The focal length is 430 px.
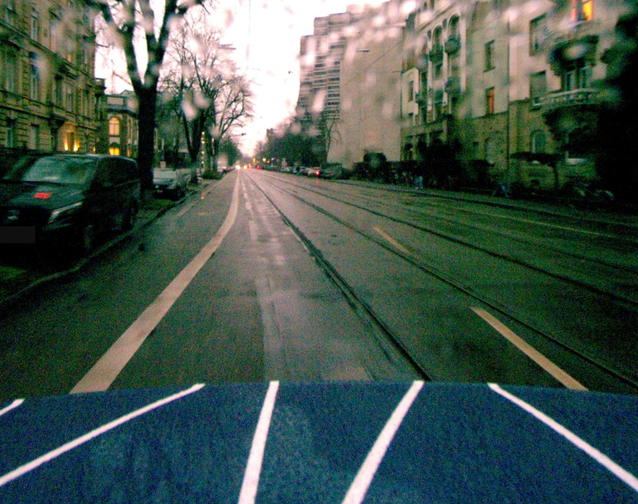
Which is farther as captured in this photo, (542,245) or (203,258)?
(542,245)

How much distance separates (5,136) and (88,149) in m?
13.9

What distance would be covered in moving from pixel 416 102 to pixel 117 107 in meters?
34.0

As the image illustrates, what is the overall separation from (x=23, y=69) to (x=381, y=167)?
28186 millimetres

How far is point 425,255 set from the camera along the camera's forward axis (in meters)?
8.10

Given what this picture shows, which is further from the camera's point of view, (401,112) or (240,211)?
(401,112)

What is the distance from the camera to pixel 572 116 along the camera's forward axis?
23886 mm

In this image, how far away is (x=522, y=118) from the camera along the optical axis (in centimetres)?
2829

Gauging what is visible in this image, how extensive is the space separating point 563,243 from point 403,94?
41675 mm

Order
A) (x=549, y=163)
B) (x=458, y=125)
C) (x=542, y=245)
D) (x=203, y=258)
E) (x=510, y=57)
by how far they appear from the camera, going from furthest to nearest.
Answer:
(x=458, y=125) → (x=510, y=57) → (x=549, y=163) → (x=542, y=245) → (x=203, y=258)

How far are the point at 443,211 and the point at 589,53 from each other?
13824mm

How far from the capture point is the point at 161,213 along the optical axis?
13797 millimetres

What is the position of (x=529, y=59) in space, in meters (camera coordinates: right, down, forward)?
(13.51, -12.44, 27.16)

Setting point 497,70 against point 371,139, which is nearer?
point 497,70

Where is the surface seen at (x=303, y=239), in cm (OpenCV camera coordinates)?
(-37, -30, 939)

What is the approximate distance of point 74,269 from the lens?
7.04 meters

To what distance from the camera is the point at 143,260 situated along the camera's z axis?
770 cm

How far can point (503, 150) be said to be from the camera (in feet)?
101

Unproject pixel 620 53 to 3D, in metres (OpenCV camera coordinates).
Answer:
(10.36, -6.89, 14.80)

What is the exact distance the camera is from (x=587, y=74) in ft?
76.1

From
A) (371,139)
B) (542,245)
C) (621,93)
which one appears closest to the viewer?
(542,245)

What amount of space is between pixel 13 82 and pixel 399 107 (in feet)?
142

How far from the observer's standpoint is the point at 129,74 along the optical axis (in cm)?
1300
